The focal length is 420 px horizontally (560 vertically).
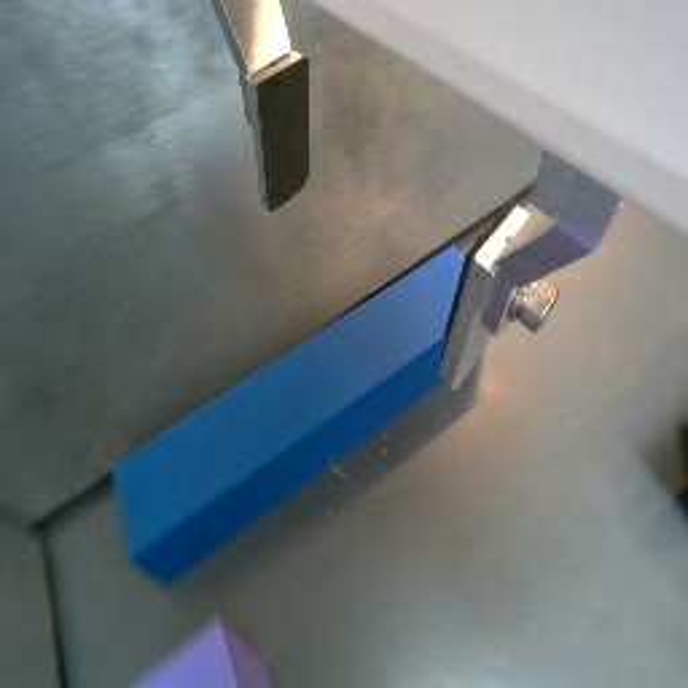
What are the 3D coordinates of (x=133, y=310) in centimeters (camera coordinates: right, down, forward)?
(-11.0, -1.5, 22.6)

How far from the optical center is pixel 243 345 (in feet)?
0.802

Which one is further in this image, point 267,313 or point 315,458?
point 267,313

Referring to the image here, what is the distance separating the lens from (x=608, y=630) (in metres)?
0.183

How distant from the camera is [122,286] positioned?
224mm

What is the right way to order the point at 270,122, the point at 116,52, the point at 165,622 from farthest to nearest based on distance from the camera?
the point at 116,52, the point at 165,622, the point at 270,122

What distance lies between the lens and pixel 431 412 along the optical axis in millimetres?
238

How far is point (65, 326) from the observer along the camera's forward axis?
0.217 metres

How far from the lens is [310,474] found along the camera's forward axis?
0.220 m

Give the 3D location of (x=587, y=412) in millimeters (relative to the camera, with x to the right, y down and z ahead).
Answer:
(138, 27, 230)

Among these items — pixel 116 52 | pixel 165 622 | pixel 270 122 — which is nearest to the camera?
pixel 270 122

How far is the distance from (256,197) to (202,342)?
70 millimetres

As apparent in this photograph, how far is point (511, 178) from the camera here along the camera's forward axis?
0.985 ft

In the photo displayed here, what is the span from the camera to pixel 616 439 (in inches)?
8.73

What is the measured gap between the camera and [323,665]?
7.27 inches

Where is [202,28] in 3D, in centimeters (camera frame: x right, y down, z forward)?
(-7.4, -13.3, 23.1)

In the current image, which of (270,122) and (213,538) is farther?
(213,538)

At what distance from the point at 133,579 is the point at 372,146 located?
0.744ft

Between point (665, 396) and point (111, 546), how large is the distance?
305 millimetres

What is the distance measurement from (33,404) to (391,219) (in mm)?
216

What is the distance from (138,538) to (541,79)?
0.189m

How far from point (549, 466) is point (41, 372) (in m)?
0.265
